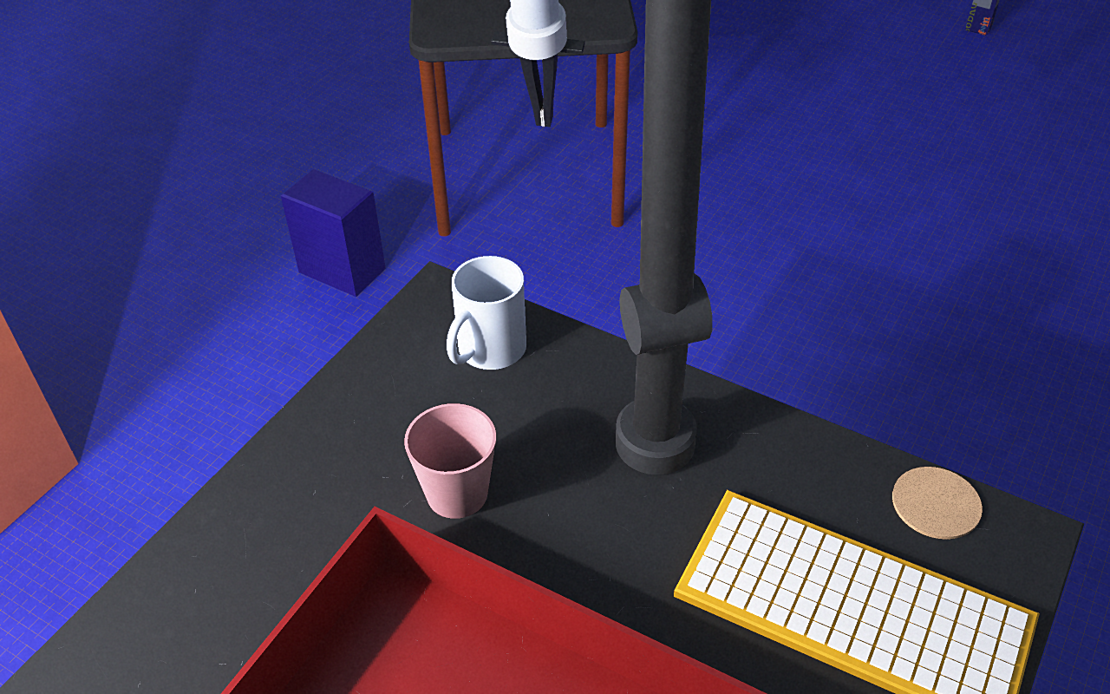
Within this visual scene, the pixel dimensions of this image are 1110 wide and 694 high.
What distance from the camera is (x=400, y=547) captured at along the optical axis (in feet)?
3.410

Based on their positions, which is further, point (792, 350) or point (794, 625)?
point (792, 350)

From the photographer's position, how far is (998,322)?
7.324 feet

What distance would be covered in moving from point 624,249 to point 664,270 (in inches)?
56.92

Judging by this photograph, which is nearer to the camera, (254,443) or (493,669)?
(493,669)

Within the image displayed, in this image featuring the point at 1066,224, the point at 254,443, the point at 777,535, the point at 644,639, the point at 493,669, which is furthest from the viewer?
the point at 1066,224

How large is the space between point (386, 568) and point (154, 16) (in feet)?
8.339

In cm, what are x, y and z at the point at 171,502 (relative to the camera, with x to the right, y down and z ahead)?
(-66.8, 27.1, 194.9)

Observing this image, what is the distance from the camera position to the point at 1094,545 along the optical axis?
1.861 meters

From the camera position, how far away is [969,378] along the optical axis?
212.7 centimetres

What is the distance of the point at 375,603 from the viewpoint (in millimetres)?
1035

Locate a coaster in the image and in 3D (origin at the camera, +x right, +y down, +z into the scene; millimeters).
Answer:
(936, 502), at (377, 154, 1105)

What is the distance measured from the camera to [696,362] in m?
2.167

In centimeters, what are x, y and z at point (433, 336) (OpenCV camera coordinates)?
(-14.0, -1.2, 128.4)

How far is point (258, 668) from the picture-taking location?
3.036 ft

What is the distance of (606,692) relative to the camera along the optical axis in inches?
38.19

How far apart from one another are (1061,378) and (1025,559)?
1187 mm

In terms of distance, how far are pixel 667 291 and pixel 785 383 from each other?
3.934 ft

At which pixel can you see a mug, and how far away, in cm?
[492,323], 119.4 cm
